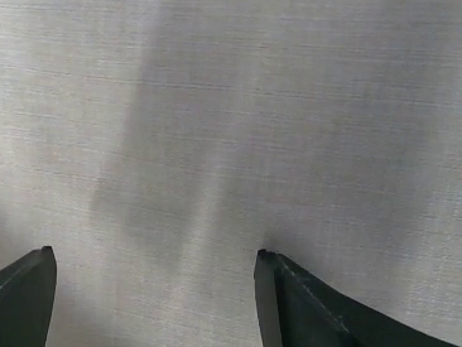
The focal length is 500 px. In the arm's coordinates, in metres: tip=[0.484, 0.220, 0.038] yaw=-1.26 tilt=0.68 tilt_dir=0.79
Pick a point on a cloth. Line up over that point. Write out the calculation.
Cloth: pixel (160, 91)
Spot straight below the gripper: (174, 245)
Gap right in the image ≈ -0.004 m
Gap up in the image ≈ 0.051 m
Image right, in the arm's axes = (cos(yaw), sin(yaw)) = (cos(-1.26), sin(-1.26)) = (0.306, -0.952)
Image up, in the arm's axes = (-sin(yaw), cos(yaw)) = (0.952, 0.306)
Move = gap right × image right + gap up × image up = -0.004 × (0.306, -0.952) + 0.051 × (0.952, 0.306) = (0.047, 0.019) m
Target = tip + move = (0.484, 0.220) + (0.047, 0.019) = (0.531, 0.239) m
Length of the move = √(0.047² + 0.019²) = 0.051 m
Already lined up (within 0.02 m)? 0.051 ≥ 0.02, so no
